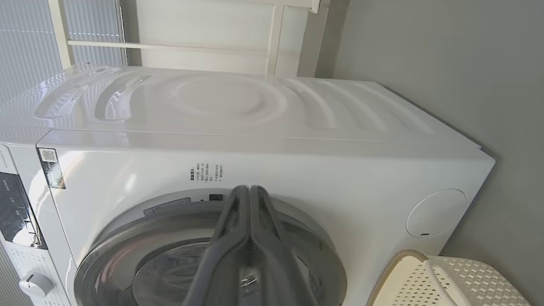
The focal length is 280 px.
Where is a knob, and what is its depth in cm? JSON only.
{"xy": [36, 284], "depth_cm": 45.9}
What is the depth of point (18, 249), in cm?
43.5
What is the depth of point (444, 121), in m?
0.558
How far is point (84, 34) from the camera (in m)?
1.061
